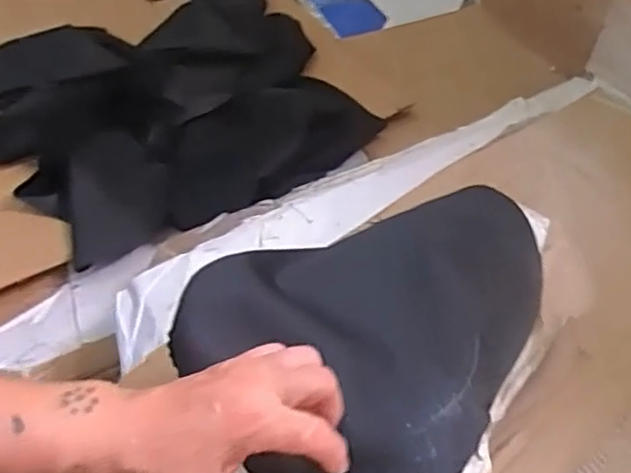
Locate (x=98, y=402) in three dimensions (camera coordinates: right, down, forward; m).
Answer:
(-0.108, 0.087, 0.390)

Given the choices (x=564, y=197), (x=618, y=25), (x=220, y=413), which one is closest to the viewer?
(x=220, y=413)

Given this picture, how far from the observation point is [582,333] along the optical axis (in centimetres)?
61.4

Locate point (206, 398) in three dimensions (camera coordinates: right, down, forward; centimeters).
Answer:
(-5.4, 8.8, 38.9)

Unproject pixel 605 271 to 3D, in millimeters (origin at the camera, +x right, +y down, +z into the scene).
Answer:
(320, 41, 659)

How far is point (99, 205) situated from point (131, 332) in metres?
0.26

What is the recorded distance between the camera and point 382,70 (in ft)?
3.67

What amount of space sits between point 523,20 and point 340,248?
0.72 metres

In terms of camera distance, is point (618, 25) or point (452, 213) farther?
point (618, 25)

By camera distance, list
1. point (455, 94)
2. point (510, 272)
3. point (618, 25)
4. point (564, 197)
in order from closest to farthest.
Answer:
point (510, 272) < point (564, 197) < point (618, 25) < point (455, 94)

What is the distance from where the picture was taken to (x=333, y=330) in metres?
0.50

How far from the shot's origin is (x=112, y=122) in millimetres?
995

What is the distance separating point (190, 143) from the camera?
94.5 cm

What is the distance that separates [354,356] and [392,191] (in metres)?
0.38

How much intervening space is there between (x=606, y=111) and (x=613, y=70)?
0.324 feet

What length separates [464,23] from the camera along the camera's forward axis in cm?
123.3

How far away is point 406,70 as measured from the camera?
3.607ft

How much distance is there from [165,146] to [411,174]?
1.120ft

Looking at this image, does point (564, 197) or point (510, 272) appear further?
point (564, 197)

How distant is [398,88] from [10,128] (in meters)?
0.57

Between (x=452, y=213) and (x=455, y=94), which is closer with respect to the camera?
(x=452, y=213)

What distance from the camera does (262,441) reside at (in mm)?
377

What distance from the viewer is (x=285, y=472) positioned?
42.1cm
